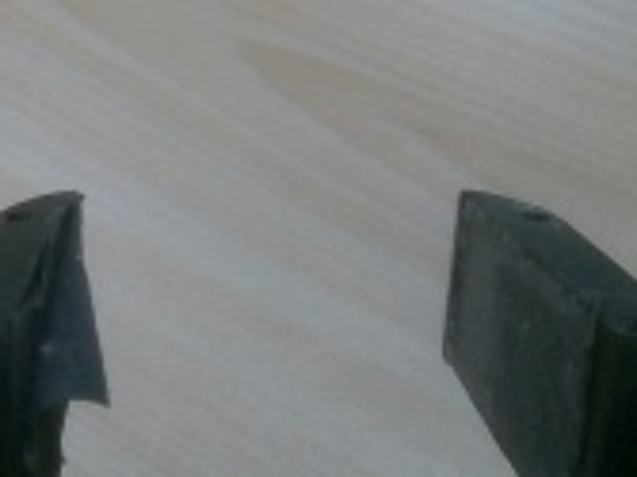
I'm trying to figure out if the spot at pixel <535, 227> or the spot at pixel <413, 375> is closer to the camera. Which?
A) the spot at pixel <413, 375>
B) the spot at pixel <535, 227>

B

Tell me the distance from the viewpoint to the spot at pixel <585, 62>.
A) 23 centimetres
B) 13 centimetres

A

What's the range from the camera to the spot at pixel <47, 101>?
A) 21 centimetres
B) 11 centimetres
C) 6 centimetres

A

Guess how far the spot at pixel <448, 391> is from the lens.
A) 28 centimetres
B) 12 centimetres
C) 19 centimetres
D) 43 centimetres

C

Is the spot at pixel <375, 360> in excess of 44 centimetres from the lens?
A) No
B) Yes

A

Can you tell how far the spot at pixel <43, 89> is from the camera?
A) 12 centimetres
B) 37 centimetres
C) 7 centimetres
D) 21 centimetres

D

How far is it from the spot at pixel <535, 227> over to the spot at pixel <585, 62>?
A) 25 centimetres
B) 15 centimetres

B

